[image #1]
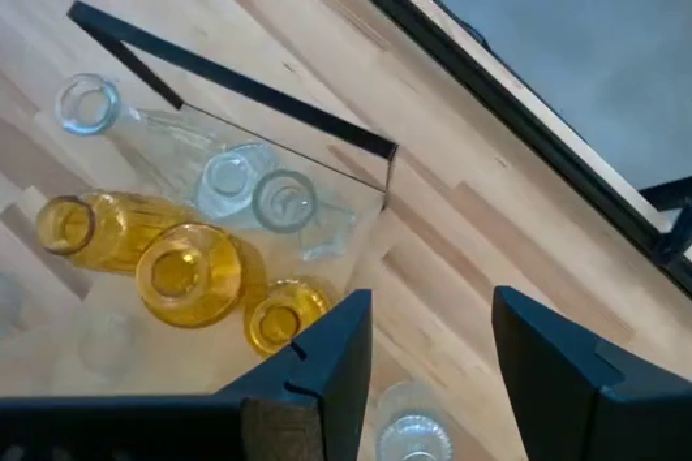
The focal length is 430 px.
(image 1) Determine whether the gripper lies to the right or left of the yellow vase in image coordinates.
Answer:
right
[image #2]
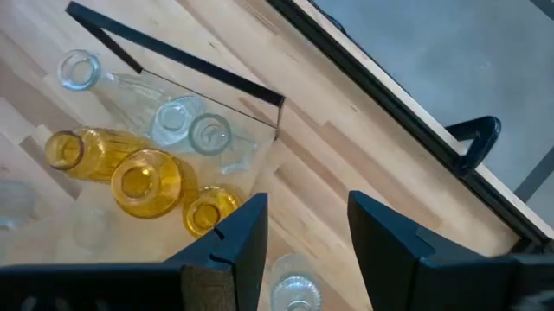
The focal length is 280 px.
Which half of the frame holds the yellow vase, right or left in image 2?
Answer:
left
